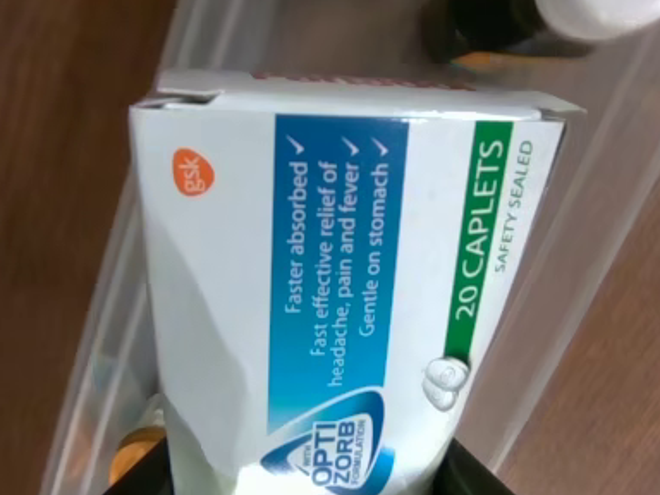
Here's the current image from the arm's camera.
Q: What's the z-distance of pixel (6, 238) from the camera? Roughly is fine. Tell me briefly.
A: Looks like 26cm.
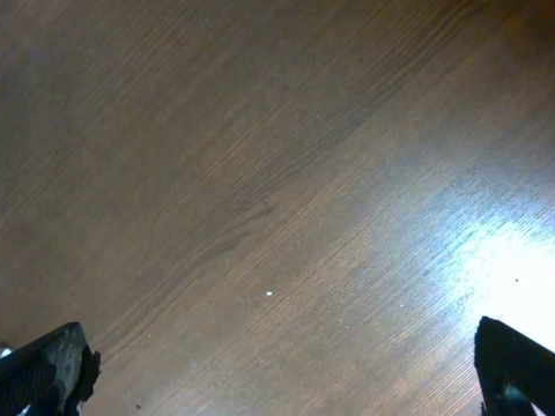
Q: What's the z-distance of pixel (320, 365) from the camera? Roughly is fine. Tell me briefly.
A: Looks like 38cm.
